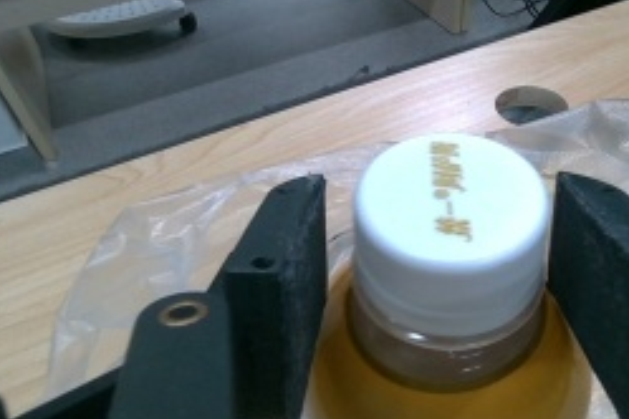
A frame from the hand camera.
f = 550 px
Would turning the camera left reduce the error in centring the white cap near <450, 193>?
(1) no
(2) yes
(1)
Which side border of the image, left or right, has less space between it and the white cap near <450, 193>?
(1) left
(2) right
(2)
If the two vertical halves of the frame changed places, would the bottle near <450, 392> be found to the right of the centre line?
(1) yes
(2) no
(2)
